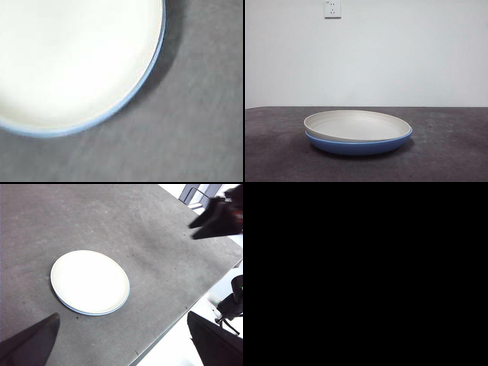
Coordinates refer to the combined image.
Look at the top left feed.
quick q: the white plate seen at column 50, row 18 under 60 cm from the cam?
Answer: Yes
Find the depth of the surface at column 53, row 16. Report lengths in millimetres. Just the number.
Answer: 374
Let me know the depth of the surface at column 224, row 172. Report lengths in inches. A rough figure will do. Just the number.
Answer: 12
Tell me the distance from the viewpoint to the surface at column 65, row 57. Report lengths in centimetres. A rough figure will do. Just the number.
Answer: 36
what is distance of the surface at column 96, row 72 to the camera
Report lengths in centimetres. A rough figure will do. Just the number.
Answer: 35
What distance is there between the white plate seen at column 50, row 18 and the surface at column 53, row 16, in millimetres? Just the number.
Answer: 3
